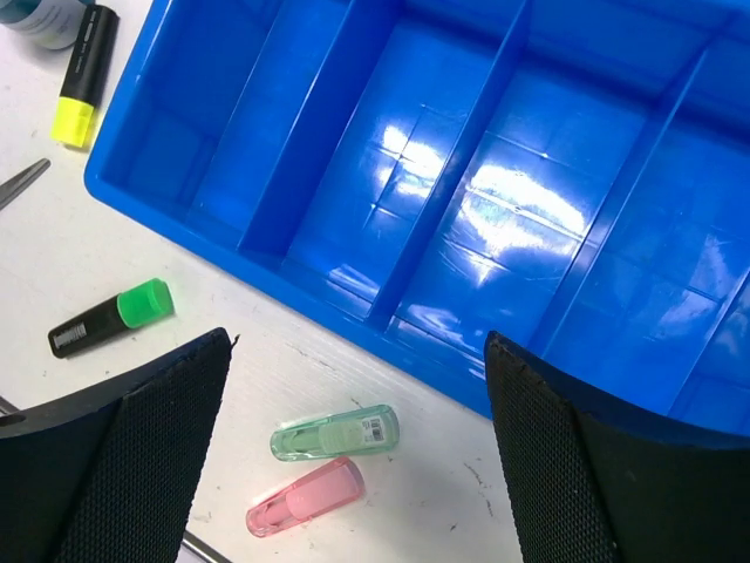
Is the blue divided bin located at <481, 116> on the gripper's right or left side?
right
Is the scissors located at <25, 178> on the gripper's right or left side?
left
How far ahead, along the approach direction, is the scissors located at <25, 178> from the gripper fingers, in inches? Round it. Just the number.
8
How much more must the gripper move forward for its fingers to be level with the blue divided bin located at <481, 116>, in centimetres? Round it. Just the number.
14
